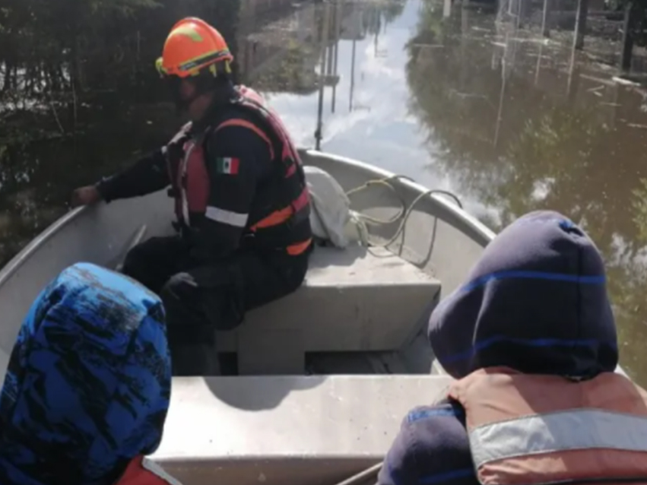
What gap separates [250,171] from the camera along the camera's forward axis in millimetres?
3886

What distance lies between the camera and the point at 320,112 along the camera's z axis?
12079 millimetres

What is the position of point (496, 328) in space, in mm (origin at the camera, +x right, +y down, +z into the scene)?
(330, 165, 1644)

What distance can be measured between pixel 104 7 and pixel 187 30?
8191 mm

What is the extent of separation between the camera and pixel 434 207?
547 centimetres

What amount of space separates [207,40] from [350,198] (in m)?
2.53

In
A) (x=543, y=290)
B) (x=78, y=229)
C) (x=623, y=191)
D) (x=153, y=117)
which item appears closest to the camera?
(x=543, y=290)

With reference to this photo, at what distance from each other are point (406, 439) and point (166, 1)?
1619 cm

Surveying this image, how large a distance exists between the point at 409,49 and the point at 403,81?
657 centimetres

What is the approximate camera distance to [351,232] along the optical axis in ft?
16.9

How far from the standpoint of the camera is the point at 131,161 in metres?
11.1

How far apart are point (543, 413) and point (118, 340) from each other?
77 centimetres

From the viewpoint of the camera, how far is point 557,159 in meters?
12.0

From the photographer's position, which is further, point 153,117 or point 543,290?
point 153,117

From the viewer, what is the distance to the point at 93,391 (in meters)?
1.50

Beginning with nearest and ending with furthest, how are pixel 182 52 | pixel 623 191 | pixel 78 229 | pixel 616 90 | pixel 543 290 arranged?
pixel 543 290 < pixel 182 52 < pixel 78 229 < pixel 623 191 < pixel 616 90

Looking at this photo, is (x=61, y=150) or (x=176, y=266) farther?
(x=61, y=150)

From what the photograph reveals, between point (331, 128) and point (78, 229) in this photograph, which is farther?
point (331, 128)

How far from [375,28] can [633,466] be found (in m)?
31.5

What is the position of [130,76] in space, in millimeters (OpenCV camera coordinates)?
(-3545, -3048, 15589)

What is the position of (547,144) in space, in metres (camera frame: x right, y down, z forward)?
(3.36, -1.48, 12.90)

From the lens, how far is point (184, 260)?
14.1 ft

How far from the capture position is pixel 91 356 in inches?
58.6
